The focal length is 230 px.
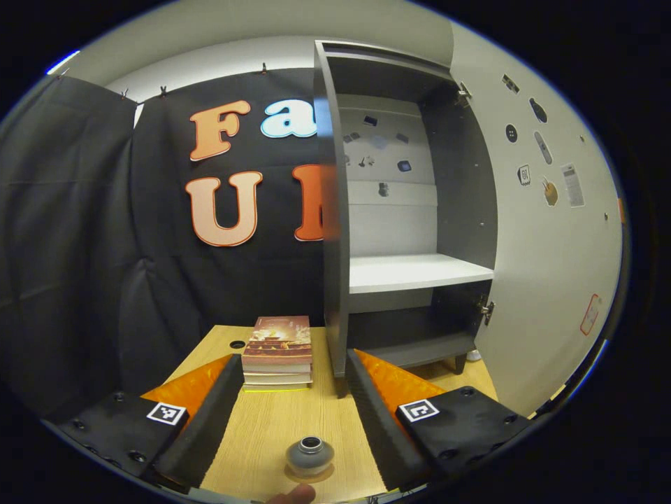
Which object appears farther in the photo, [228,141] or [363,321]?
[228,141]

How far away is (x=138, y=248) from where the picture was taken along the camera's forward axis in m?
0.656

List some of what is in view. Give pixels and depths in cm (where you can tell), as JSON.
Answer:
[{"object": "counter", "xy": [277, 427]}, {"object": "coaster", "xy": [310, 474]}, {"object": "cabinet", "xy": [403, 210], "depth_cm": 65.5}]

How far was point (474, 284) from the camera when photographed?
47.8 cm

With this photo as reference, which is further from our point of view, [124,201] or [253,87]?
[253,87]

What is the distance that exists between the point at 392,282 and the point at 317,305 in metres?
0.538

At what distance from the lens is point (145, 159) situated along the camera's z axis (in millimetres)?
643

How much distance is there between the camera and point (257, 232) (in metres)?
0.793

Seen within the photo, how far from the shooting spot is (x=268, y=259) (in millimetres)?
812

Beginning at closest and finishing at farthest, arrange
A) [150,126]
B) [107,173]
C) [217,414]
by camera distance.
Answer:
[217,414], [107,173], [150,126]

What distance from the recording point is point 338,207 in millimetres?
351

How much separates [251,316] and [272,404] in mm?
500

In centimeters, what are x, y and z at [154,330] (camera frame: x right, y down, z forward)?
(-75.4, 39.4, 66.5)

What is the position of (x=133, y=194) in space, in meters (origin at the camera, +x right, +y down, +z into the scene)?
(-0.841, -0.296, 0.633)

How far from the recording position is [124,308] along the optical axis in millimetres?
541

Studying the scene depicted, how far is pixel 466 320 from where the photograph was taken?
1.626ft

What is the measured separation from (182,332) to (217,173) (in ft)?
2.702

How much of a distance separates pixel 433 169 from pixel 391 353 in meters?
0.634
